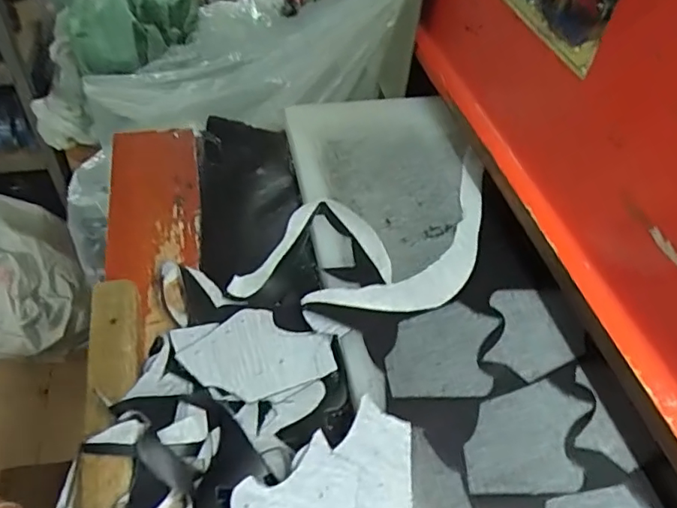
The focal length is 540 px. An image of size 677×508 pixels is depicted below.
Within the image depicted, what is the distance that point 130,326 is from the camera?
20.14 inches

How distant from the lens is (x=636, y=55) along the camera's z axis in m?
0.509

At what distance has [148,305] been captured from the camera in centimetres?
57.0

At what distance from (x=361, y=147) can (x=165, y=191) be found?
0.875ft

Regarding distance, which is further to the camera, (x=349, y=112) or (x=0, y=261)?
(x=0, y=261)

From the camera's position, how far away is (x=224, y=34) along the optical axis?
907 millimetres

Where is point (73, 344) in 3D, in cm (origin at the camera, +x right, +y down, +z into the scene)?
(-70.9, 24.3, 145.5)

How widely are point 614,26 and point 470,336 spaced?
0.319m

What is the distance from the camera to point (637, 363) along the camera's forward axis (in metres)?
0.480

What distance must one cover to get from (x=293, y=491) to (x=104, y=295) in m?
0.258

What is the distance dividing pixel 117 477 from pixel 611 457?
42.3 cm

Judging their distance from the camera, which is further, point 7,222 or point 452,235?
point 7,222

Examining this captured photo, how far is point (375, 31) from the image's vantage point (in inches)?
30.63

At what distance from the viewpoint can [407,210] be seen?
67.3 cm

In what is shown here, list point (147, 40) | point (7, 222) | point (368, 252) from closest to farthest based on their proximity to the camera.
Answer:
point (368, 252) < point (147, 40) < point (7, 222)

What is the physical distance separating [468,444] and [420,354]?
9.8 cm

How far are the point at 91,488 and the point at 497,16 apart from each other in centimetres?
66.4

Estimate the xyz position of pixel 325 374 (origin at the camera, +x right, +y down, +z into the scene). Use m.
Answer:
(-0.013, 0.123, 0.554)

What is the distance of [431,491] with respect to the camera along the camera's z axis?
0.458 m

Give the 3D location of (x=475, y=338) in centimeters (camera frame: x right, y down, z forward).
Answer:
(14.1, 8.7, 56.2)

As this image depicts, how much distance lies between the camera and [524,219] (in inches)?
24.27

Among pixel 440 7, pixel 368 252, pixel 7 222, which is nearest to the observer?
pixel 368 252

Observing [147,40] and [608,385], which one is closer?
[608,385]
